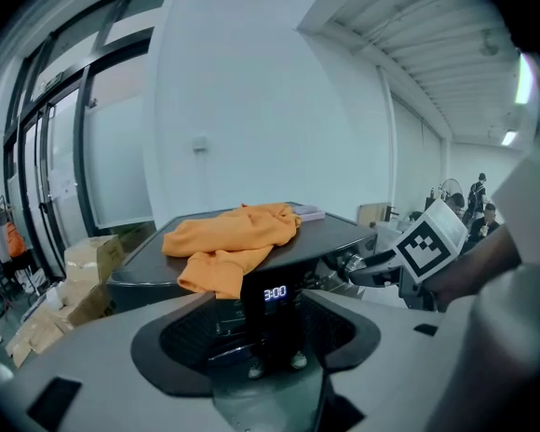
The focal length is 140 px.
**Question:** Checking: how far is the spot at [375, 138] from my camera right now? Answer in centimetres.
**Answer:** About 121.4 centimetres.

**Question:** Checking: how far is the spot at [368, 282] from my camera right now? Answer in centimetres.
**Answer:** About 20.0 centimetres.

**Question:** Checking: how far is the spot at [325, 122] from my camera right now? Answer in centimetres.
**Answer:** About 100.6 centimetres.

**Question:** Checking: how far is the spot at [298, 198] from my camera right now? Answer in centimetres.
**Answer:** About 108.0 centimetres.

